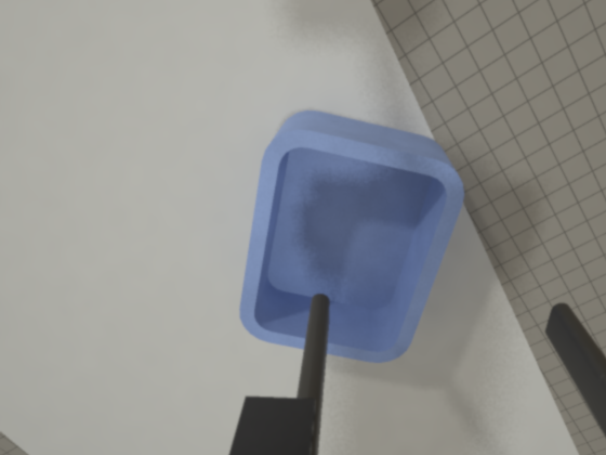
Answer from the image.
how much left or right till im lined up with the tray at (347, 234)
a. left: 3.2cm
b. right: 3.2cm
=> a
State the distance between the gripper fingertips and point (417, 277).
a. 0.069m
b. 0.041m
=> b
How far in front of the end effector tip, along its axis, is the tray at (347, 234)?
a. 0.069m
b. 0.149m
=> a
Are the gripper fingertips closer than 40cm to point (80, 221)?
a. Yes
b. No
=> a
